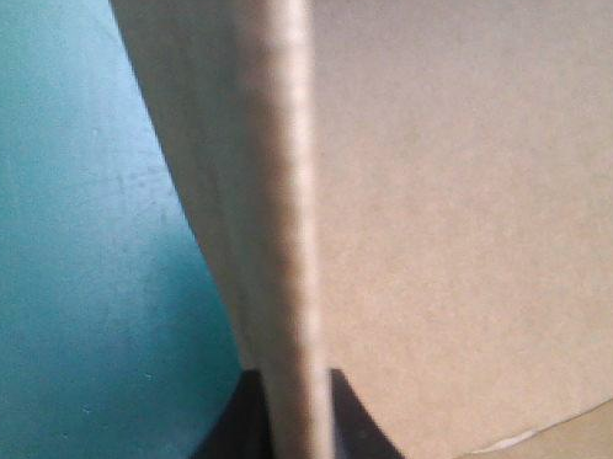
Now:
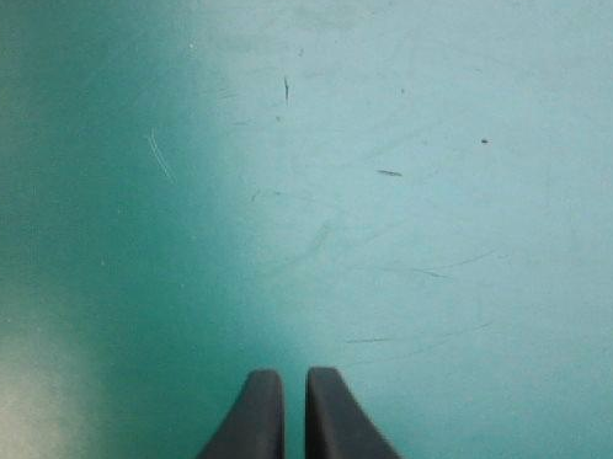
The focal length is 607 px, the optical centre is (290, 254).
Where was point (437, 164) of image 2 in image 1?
out of view
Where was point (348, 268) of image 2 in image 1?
out of view
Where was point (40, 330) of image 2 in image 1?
out of view
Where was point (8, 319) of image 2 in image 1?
out of view
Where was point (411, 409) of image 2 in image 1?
out of view
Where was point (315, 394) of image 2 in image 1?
on the gripper
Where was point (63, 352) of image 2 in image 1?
out of view
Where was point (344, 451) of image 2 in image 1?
on the gripper
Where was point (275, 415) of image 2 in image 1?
on the gripper
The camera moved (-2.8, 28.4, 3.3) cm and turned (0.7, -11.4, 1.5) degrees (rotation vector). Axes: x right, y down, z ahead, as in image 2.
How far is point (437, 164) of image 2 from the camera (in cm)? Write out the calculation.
Match in image 1: out of view, so can't triangulate
Depth by eye: about 22.9 cm
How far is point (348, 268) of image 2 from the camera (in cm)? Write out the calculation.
Match in image 1: out of view, so can't triangulate
Depth by eye: about 22.2 cm
